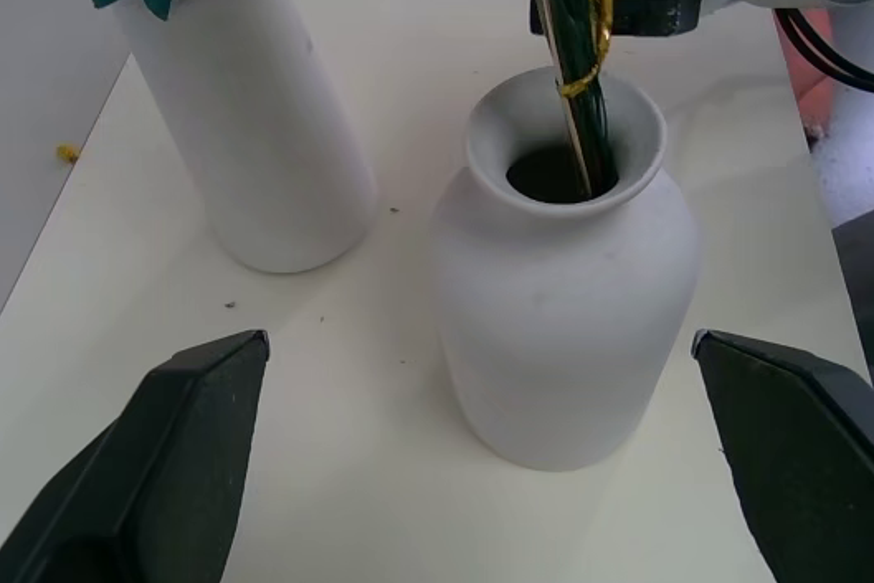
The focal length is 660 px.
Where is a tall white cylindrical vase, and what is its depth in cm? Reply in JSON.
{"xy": [235, 71], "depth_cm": 22.0}
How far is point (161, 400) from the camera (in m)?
0.074
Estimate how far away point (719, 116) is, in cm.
32.0
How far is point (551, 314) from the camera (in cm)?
16.0
